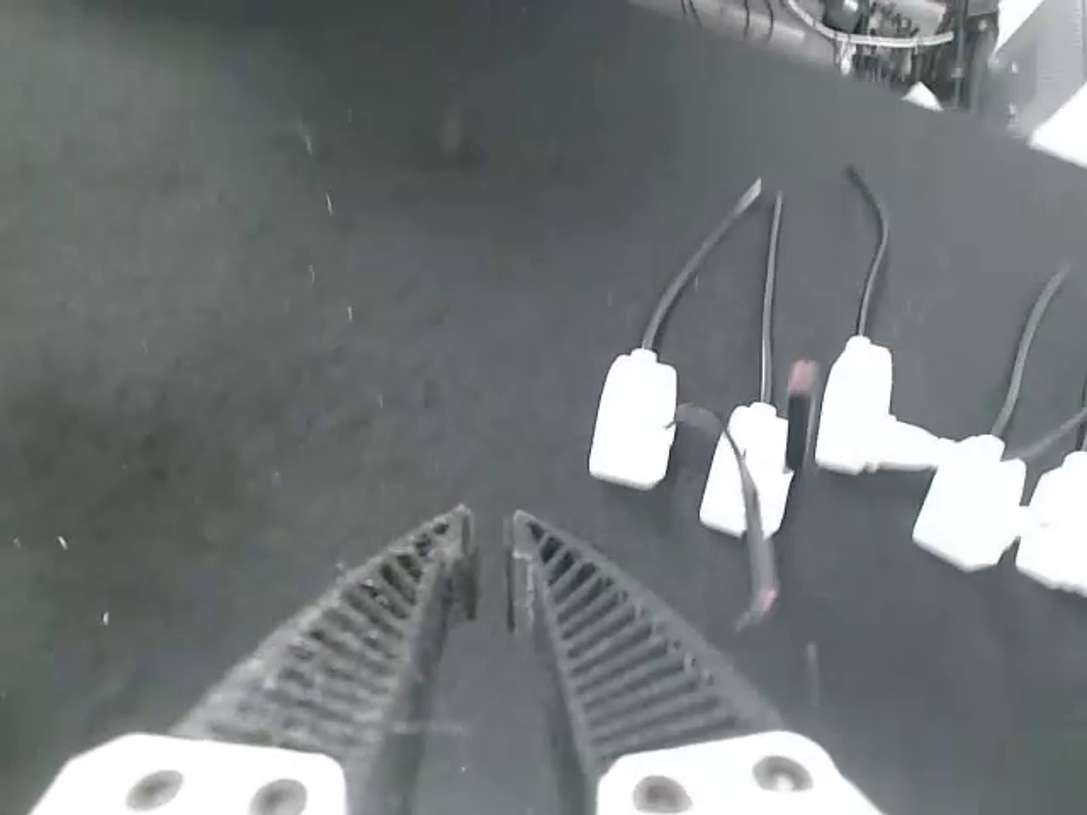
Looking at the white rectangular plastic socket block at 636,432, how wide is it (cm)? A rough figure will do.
~3 centimetres

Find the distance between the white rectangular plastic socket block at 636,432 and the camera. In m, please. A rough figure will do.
~0.32 metres

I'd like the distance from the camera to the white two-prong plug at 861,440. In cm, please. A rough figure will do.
~33 centimetres

